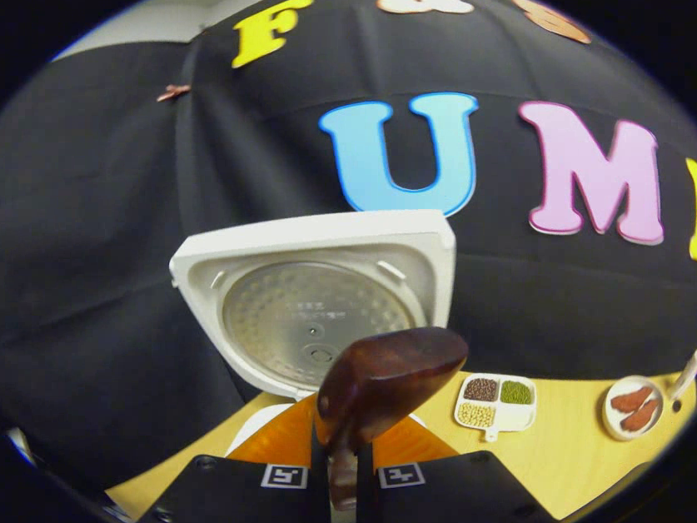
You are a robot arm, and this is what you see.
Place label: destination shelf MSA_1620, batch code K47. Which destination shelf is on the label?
The destination shelf on the label is MSA_1620.
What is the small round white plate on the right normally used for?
It is normally used for holding or serving food.
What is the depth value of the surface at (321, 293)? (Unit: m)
Approx. 0.207 meters.
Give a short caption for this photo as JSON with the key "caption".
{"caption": "A gripper holds a dark brown object in front of an open white lid, with colorful letters on a black backdrop"}
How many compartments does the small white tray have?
Three compartments
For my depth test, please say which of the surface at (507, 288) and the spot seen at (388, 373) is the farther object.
The surface at (507, 288).
